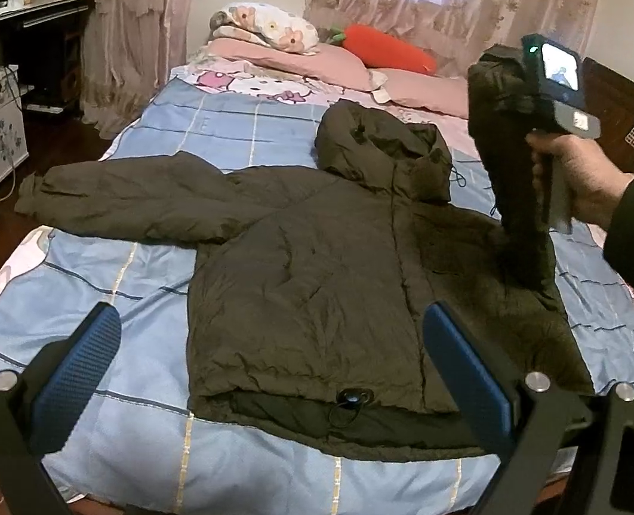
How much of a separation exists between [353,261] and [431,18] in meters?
1.556

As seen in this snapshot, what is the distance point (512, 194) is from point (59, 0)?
5.594 feet

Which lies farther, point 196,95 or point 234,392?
point 196,95

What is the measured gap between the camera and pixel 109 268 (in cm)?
44.0

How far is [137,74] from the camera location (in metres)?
1.482

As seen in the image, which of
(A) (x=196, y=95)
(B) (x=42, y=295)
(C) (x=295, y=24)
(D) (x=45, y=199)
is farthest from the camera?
(C) (x=295, y=24)

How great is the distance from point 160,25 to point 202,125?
101.8cm

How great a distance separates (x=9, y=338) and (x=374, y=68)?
1.656 metres

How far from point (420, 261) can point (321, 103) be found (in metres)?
0.727

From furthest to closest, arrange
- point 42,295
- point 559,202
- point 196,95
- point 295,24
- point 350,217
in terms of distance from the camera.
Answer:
point 295,24, point 196,95, point 350,217, point 42,295, point 559,202

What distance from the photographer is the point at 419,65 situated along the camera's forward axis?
4.955 feet

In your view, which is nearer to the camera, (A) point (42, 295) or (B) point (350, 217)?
(A) point (42, 295)

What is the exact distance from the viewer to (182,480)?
0.957ft

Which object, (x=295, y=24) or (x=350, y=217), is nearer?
(x=350, y=217)

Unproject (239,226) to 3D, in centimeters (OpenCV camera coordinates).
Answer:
(-11.0, -4.4, 51.7)

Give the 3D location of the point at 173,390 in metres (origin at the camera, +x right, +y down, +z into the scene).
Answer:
(-0.145, 0.145, 0.349)

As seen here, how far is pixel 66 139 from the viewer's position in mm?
1424

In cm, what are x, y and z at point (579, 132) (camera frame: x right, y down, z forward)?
(28.7, -11.6, 30.2)

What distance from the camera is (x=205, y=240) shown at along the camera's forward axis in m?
0.492

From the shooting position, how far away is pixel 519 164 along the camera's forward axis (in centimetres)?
44.1

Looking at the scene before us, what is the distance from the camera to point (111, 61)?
141.6 cm

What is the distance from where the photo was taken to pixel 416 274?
0.577 m

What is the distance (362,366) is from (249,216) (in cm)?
27.6
